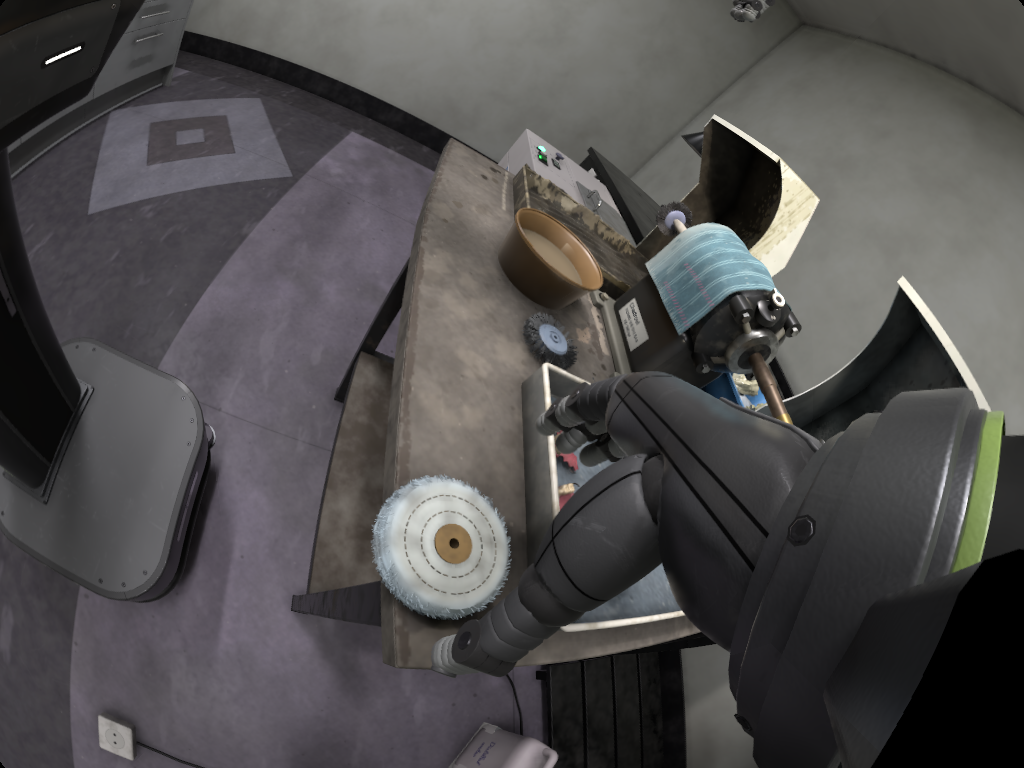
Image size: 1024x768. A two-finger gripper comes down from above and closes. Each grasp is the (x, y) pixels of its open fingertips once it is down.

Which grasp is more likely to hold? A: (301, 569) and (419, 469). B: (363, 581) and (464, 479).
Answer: B

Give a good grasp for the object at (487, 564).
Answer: [[411, 473], [468, 621]]

